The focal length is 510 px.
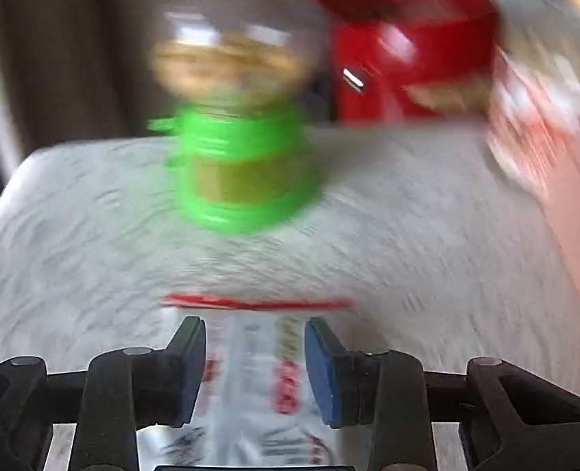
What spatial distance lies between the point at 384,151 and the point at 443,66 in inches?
11.62

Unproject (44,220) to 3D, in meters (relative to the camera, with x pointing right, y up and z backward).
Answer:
(-0.153, 0.008, -0.296)

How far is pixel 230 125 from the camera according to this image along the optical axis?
0.263 metres

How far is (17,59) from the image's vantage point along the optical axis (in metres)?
0.488

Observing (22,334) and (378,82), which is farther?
(378,82)

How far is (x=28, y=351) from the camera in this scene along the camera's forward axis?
8.62 inches

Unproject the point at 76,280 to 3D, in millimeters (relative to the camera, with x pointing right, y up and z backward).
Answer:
(-114, -25, -258)

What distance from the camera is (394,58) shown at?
0.596 metres

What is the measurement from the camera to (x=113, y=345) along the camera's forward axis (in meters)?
0.227

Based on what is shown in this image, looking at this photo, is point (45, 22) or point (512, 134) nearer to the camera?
point (512, 134)

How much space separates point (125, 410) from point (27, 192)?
0.291 m

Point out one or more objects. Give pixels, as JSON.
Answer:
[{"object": "white snack packet", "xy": [260, 372]}]

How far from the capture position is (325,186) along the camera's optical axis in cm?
32.1

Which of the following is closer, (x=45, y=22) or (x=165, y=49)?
(x=165, y=49)

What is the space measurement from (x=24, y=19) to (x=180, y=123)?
0.352m

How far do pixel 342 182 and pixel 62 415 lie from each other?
0.849 ft

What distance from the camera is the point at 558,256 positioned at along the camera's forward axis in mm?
268

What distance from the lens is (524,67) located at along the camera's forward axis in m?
0.284
